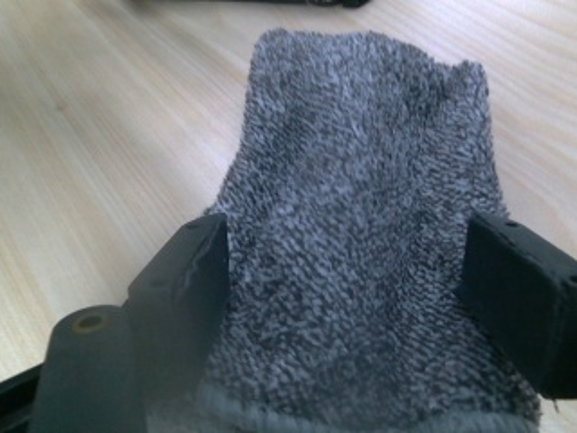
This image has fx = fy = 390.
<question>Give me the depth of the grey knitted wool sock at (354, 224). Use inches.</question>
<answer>4.3 inches or so.</answer>
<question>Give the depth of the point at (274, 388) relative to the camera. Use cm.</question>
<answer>8.6 centimetres from the camera.</answer>
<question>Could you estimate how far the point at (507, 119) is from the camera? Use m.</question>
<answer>I'd say 0.161 metres.</answer>
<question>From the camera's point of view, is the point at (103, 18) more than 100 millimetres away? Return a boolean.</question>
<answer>true</answer>
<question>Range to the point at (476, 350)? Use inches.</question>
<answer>The point at (476, 350) sits about 3.2 inches away.</answer>
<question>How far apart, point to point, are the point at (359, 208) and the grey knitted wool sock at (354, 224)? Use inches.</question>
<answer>Estimated: 0.2 inches.</answer>
